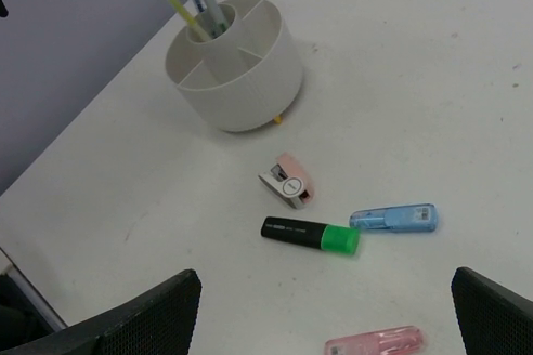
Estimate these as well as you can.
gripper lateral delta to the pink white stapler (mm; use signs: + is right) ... -43
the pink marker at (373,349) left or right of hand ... right
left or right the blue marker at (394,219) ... right
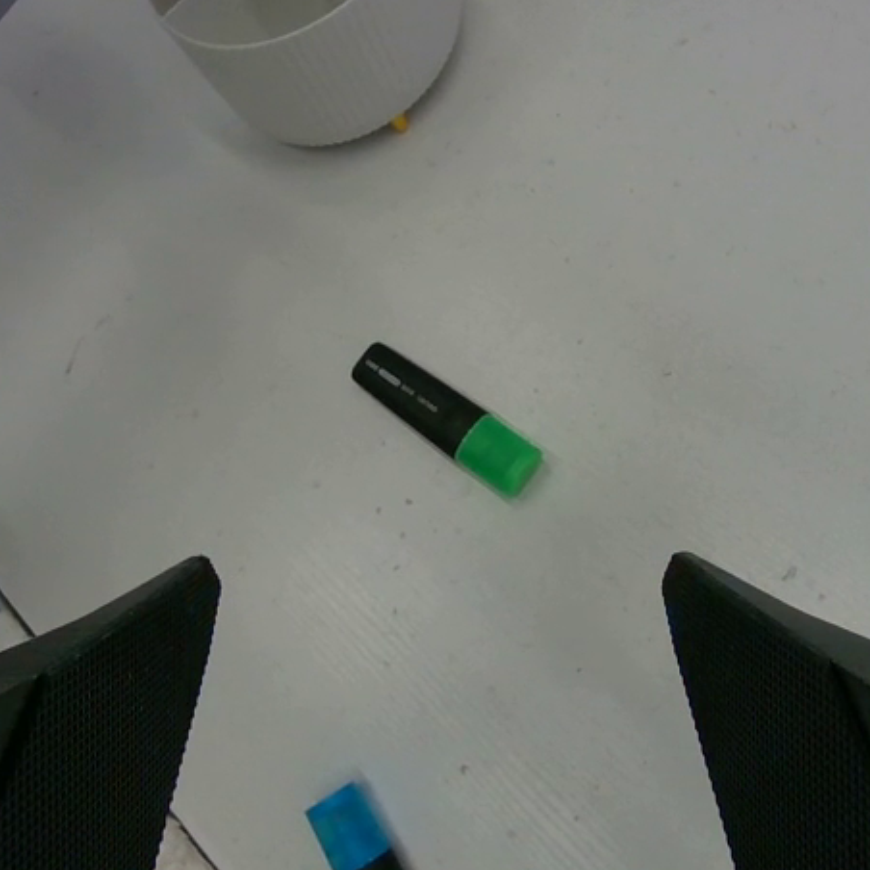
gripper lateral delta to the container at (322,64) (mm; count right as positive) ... -58
